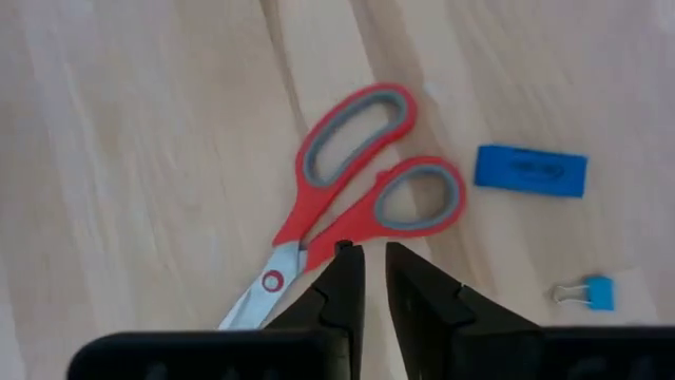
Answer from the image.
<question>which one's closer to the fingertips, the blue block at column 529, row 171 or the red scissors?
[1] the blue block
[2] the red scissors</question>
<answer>2</answer>
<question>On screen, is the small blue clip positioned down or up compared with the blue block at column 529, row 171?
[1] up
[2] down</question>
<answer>2</answer>
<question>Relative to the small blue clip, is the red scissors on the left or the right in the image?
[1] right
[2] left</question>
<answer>2</answer>
